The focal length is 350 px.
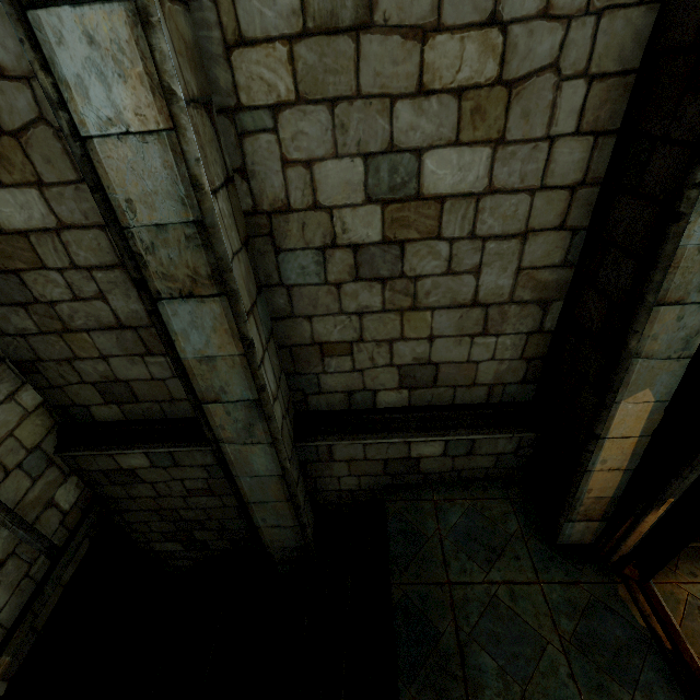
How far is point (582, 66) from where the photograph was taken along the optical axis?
2.43 metres

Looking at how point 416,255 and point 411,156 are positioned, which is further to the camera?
point 416,255

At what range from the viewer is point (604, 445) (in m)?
3.26

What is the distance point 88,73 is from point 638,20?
3412mm

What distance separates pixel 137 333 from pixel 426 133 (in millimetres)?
3477

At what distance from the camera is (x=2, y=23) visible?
2.34 m

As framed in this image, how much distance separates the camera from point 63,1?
1.78 meters

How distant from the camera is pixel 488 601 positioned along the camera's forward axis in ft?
12.3

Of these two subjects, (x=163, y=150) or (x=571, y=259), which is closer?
(x=163, y=150)

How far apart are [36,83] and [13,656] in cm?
567

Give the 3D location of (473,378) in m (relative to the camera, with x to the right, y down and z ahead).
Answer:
(1.47, 0.35, 4.19)

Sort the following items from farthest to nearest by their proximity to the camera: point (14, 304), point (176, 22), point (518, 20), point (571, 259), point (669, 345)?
point (14, 304), point (571, 259), point (669, 345), point (518, 20), point (176, 22)

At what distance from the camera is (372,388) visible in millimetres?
4324

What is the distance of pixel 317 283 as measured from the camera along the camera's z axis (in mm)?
3467

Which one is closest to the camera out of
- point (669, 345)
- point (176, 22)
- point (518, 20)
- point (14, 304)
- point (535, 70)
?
point (176, 22)

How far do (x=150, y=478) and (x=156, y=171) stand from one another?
4348 millimetres

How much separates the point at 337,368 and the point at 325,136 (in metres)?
2.35

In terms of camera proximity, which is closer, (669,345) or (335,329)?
(669,345)

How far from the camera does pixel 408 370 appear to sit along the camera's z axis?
13.5 feet

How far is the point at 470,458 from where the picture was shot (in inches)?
180

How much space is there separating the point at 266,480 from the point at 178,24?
402 cm

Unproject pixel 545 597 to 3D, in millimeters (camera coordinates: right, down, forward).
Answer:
(2089, 2650, 3744)

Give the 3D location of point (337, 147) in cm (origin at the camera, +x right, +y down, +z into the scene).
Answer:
(-10, -159, 275)
